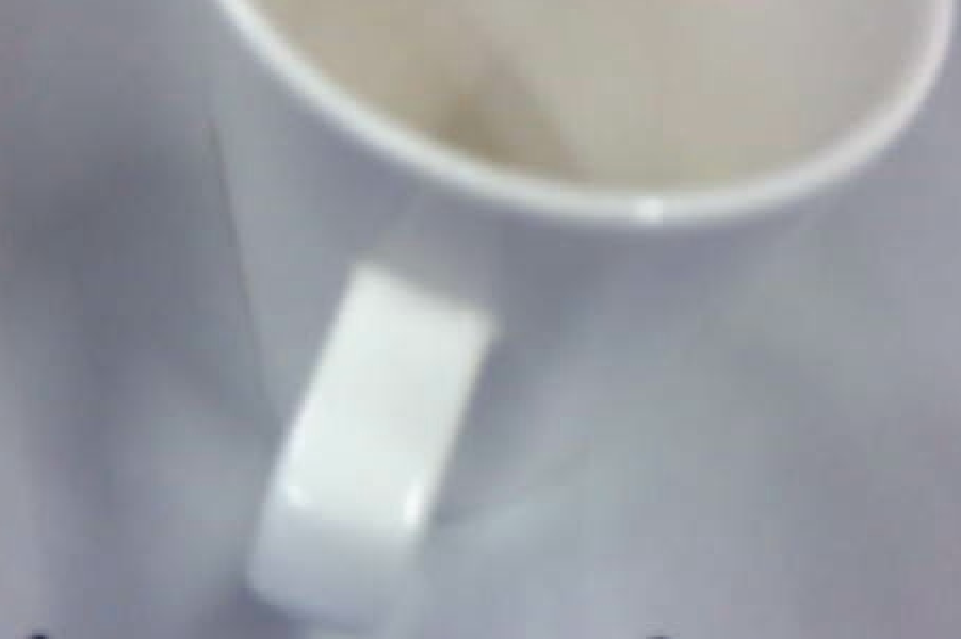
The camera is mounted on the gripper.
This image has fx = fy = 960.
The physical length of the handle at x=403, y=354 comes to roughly 3.4cm.
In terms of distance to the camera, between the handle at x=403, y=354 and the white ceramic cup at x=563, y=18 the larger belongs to the white ceramic cup.
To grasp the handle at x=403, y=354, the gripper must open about 1.5cm.
